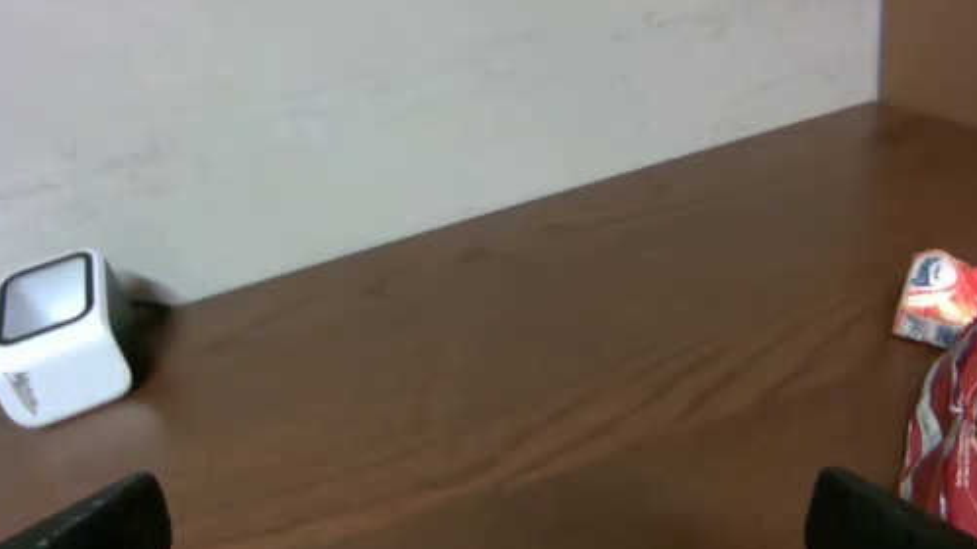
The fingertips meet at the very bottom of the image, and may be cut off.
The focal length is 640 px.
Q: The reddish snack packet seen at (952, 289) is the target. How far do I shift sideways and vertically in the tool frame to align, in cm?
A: right by 23.9 centimetres, down by 5.7 centimetres
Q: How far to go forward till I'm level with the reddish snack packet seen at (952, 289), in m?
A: ~0.223 metres
